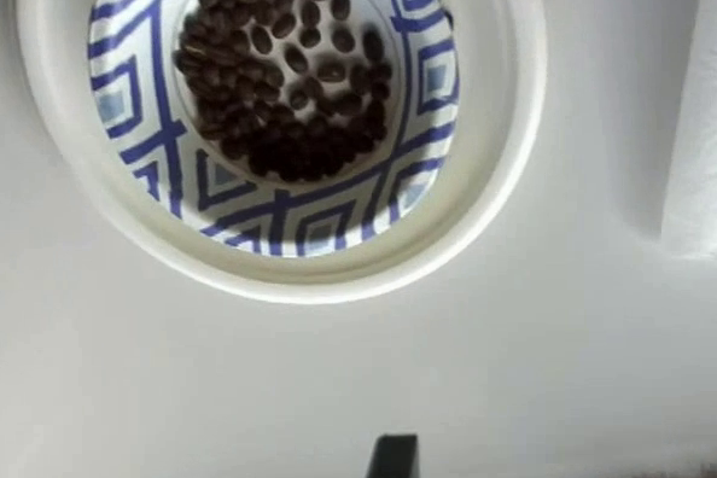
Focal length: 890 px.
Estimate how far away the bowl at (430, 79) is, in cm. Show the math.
Physical size ≈ 15.8 cm
Edges: (92, 91), (459, 91)
Apparent size = 459 − 92 = 367 px
Distance = focal length × physical size ÷ apparent size = 890 × 15.8 ÷ 367 = 38.3 cm
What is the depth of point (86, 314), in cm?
46.0
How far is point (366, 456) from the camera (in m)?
0.506
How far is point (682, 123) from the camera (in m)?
0.399
